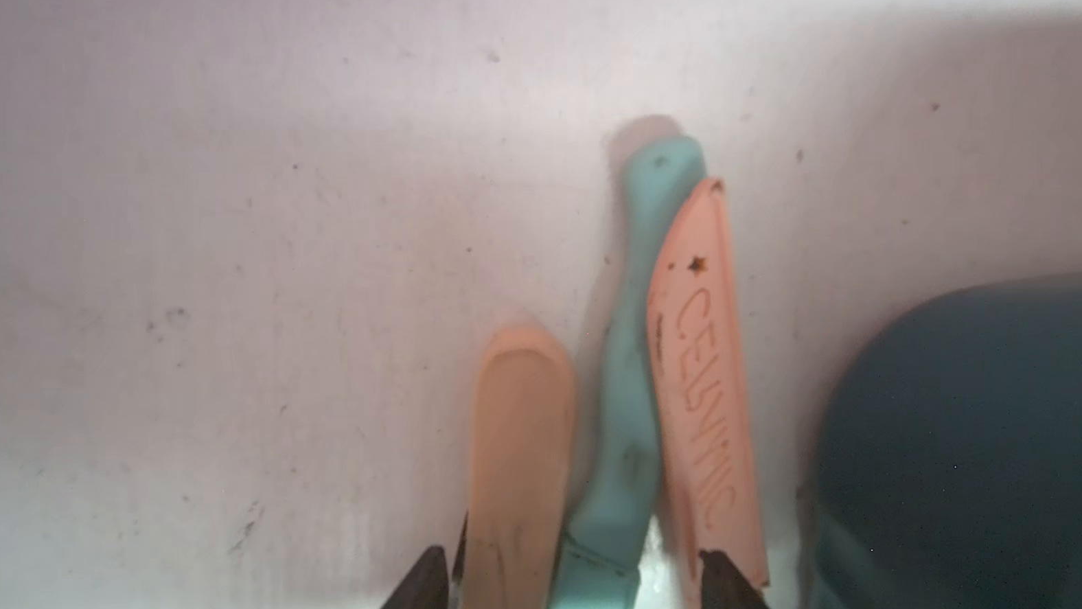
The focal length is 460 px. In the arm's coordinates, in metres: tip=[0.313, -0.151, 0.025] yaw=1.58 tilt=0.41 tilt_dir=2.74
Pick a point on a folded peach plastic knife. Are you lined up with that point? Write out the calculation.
Folded peach plastic knife: pixel (521, 453)
Where the gripper would land: (563, 558)
Offset right in the picture ≈ -0.009 m
Offset up in the picture ≈ 0.022 m
Picture right, in the arm's axes = (cos(yaw), sin(yaw)) = (cos(1.58), sin(1.58)) = (-0.009, 1.000)
Picture up, in the arm's axes = (-sin(yaw), cos(yaw)) = (-1.000, -0.009)
Move = offset right × picture right + offset up × picture up = -0.009 × (-0.009, 1.000) + 0.022 × (-1.000, -0.009) = (-0.022, -0.009) m
Target = tip + move = (0.313, -0.151) + (-0.022, -0.009) = (0.291, -0.160) m
Distance to move = √((-0.022)² + (-0.009)²) = 0.024 m
Lined up (within 0.02 m)? 0.024 ≥ 0.02, so no
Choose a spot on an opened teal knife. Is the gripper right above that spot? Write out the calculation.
Opened teal knife: pixel (628, 410)
Where the gripper would land: (563, 558)
Offset right in the picture ≈ 0.014 m
Offset up in the picture ≈ 0.031 m
Picture right, in the arm's axes = (cos(yaw), sin(yaw)) = (cos(1.58), sin(1.58)) = (-0.009, 1.000)
Picture up, in the arm's axes = (-sin(yaw), cos(yaw)) = (-1.000, -0.009)
Move = offset right × picture right + offset up × picture up = 0.014 × (-0.009, 1.000) + 0.031 × (-1.000, -0.009) = (-0.031, 0.014) m
Target = tip + move = (0.313, -0.151) + (-0.031, 0.014) = (0.282, -0.137) m
Distance to move = √((-0.031)² + 0.014²) = 0.034 m
Lined up (within 0.02 m)? 0.034 ≥ 0.02, so no
